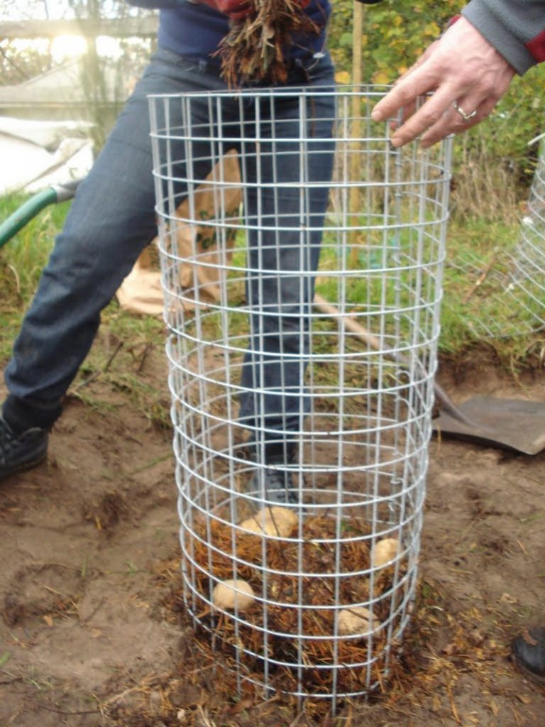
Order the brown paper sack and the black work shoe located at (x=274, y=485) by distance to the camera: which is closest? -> The black work shoe.
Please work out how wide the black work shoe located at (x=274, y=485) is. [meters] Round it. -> 0.1 m.
